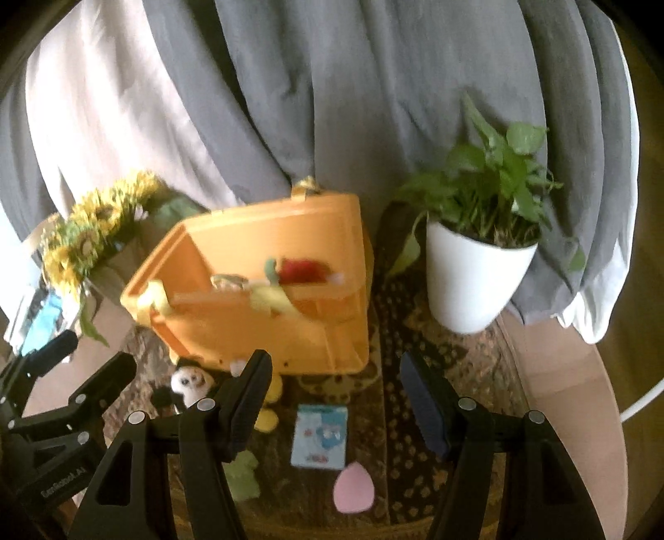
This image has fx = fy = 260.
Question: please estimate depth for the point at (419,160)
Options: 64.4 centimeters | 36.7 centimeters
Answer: 36.7 centimeters

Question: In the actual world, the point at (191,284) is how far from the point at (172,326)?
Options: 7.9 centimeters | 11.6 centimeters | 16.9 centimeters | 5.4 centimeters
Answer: 11.6 centimeters

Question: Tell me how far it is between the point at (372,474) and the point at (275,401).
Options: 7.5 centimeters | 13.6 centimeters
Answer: 13.6 centimeters

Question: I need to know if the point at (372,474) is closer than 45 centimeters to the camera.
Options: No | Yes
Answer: Yes

